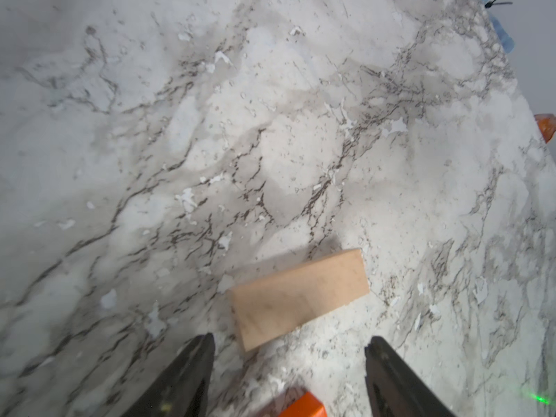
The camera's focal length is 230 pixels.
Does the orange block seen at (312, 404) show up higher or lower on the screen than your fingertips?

lower

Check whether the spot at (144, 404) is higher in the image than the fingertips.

no

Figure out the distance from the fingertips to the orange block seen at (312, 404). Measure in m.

0.045

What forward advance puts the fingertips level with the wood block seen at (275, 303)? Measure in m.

0.017

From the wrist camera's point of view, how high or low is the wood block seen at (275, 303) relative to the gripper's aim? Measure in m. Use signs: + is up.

0.003

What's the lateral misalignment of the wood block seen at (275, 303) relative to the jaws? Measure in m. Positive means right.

-0.005

